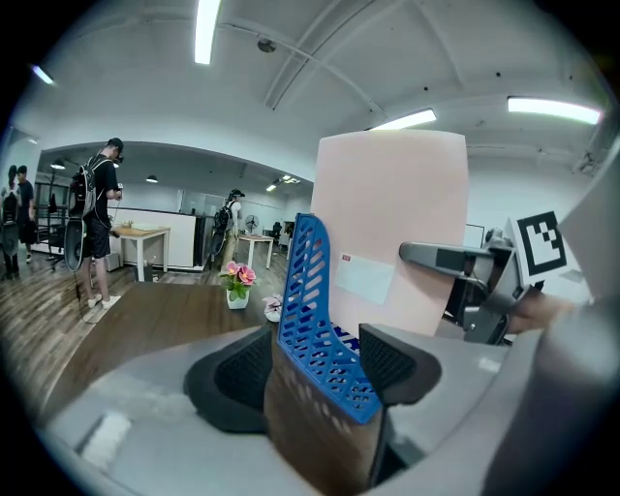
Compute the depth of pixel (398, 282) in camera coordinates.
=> 181 mm
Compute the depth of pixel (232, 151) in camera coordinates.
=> 2018 mm
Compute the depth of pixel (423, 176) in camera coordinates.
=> 157 mm
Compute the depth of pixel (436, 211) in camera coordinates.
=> 151 mm
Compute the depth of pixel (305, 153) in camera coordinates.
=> 2710 mm
